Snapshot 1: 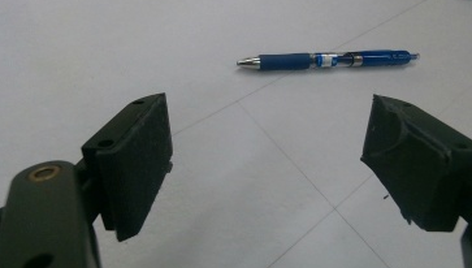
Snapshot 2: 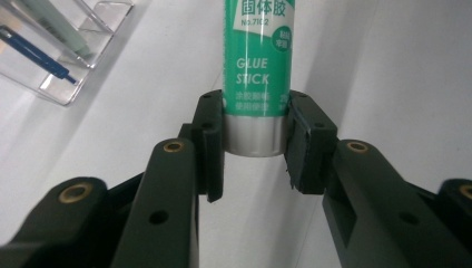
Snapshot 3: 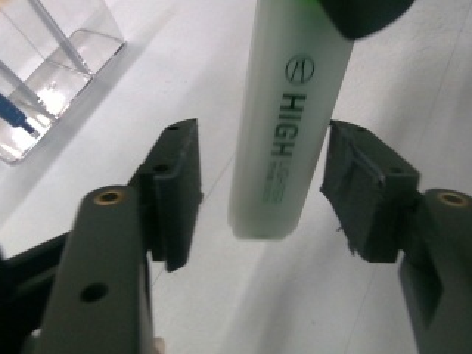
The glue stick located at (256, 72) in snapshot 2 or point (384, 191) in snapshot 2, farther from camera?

the glue stick located at (256, 72) in snapshot 2

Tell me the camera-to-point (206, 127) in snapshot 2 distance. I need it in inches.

3.3 in

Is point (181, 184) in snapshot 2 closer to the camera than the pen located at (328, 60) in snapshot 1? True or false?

true

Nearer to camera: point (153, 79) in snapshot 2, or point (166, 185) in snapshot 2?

point (166, 185) in snapshot 2

